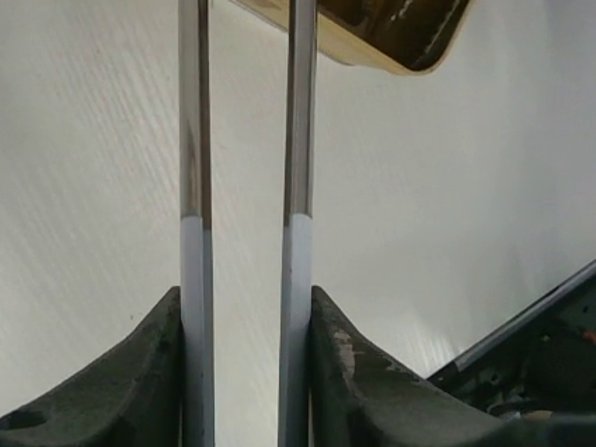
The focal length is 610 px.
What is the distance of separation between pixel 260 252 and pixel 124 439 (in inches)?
11.11

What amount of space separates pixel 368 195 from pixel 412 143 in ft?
0.138

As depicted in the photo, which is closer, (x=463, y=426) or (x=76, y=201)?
(x=463, y=426)

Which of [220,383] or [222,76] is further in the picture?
[220,383]

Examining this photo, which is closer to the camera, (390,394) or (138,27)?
(390,394)

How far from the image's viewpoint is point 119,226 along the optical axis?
11.68 inches

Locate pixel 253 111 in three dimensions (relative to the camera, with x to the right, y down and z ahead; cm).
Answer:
(-2.4, -5.8, 31.3)

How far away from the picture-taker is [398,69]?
0.928ft

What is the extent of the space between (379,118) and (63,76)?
177mm

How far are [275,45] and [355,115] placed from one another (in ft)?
0.213

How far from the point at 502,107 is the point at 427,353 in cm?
17.9

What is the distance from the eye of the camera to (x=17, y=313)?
0.285 metres

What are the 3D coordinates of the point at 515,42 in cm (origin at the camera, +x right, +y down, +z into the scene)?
(13.5, -11.4, 38.9)

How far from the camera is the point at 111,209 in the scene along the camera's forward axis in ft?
0.956

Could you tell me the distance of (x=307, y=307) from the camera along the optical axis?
4.89 inches

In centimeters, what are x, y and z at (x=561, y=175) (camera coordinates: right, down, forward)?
(19.1, -3.5, 45.4)

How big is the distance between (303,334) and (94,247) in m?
0.205

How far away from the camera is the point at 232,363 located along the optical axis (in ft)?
1.179

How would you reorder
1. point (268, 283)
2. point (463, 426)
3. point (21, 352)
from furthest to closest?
point (268, 283)
point (21, 352)
point (463, 426)

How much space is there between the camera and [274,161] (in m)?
0.329

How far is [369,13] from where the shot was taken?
0.277 m

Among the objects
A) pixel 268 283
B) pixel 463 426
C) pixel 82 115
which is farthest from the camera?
pixel 268 283

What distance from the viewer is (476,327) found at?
1.516 ft
